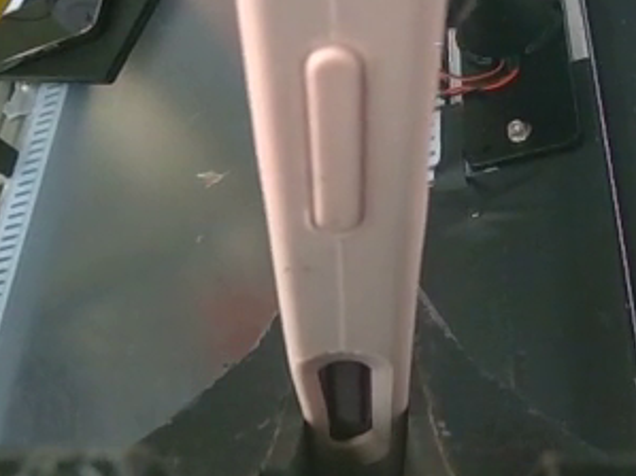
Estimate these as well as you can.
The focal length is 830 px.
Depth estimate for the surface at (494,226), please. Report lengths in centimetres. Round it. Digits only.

47

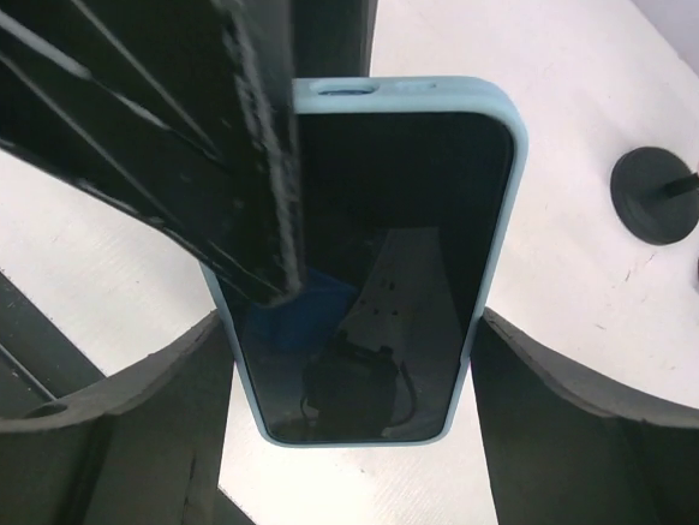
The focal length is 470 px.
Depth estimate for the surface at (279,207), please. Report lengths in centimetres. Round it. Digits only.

9

